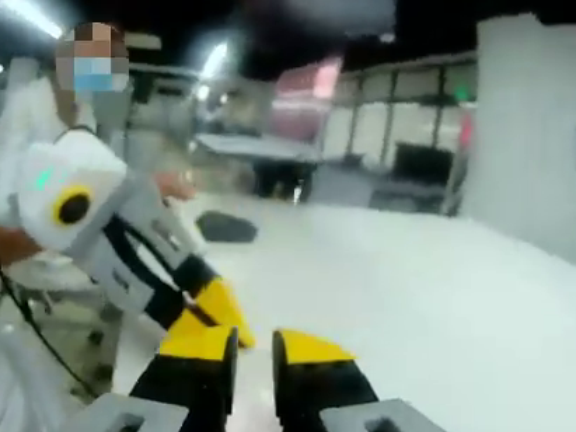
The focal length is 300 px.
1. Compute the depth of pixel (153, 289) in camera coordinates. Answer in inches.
6.4 inches from the camera.
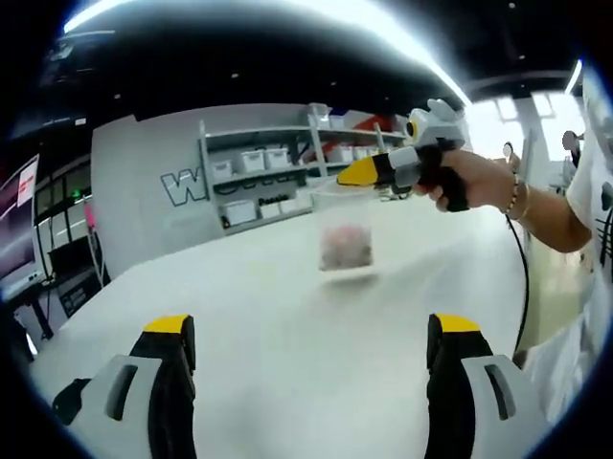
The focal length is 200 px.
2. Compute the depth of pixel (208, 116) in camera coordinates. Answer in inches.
106.9 inches from the camera.
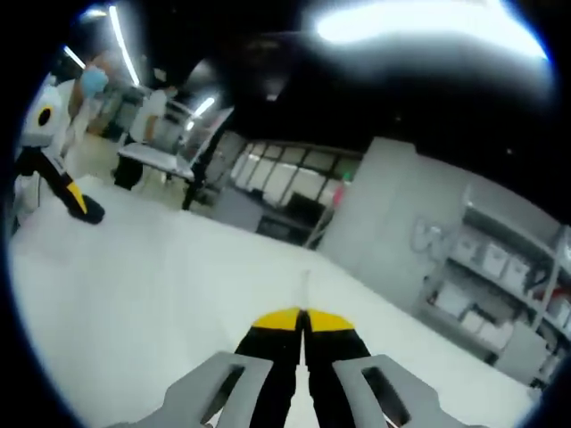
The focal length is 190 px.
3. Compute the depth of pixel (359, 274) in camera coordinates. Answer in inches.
94.7 inches from the camera.
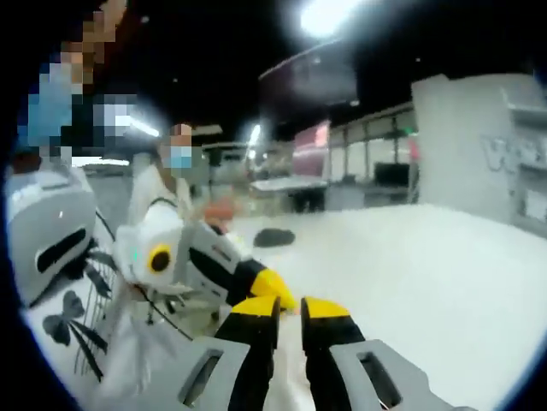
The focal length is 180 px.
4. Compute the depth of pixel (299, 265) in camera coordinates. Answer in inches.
13.0 inches from the camera.
